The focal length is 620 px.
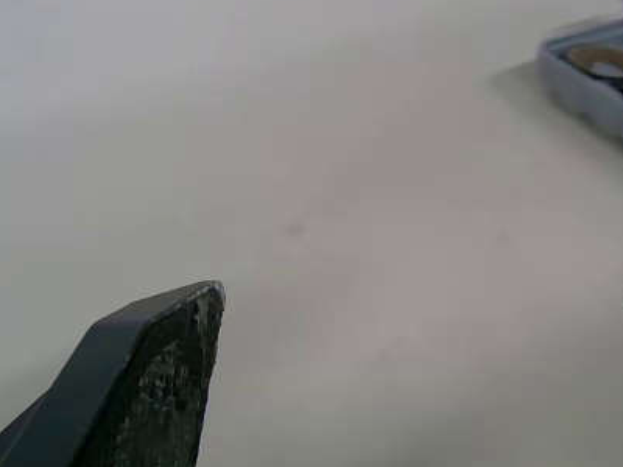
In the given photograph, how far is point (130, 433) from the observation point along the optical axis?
6.7 centimetres

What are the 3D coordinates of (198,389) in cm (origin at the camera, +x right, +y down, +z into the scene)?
(-1.6, 2.3, 9.2)

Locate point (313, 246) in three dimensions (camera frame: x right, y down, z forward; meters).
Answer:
(0.001, 0.005, 0.230)

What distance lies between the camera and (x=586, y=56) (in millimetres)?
295

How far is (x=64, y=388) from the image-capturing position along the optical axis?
66mm

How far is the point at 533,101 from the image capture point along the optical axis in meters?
0.307

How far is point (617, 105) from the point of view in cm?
26.5

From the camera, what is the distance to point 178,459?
8.2 cm

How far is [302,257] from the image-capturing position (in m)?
0.225

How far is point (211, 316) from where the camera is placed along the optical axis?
0.323 ft

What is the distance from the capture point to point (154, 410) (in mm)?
74

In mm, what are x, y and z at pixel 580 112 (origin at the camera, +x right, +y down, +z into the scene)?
(136, -61, 296)
